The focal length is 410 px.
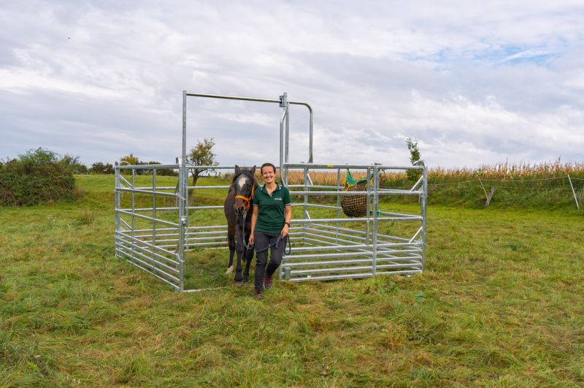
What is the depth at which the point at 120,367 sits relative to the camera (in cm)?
313

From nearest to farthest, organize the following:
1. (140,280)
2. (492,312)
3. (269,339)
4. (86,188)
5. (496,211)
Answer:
(269,339) → (492,312) → (140,280) → (496,211) → (86,188)

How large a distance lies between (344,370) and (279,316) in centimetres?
110

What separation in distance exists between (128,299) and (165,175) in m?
23.7

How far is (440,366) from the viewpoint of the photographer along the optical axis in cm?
323

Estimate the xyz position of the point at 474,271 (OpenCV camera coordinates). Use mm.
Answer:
(2899, 1232, 6527)

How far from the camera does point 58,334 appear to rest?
3.82m

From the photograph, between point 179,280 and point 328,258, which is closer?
point 179,280

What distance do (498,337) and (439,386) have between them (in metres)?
1.17

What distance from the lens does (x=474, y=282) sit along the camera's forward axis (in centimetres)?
593

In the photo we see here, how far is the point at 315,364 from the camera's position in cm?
323

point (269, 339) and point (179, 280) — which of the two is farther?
point (179, 280)

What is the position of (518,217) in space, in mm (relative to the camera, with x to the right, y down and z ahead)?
(7238, 746, 13094)

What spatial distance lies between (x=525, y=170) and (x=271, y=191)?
56.7 feet

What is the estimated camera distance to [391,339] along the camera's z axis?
3.68m

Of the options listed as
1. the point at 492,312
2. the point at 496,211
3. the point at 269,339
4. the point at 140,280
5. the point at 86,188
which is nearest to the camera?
the point at 269,339

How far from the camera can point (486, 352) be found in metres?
3.45

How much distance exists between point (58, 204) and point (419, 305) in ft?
51.8

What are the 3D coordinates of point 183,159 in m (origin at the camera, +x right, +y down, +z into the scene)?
(-1.40, -0.44, 5.28)

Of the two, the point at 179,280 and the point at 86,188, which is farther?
the point at 86,188

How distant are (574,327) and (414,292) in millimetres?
1671

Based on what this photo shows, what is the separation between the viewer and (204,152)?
1894 centimetres

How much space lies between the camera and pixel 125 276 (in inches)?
229
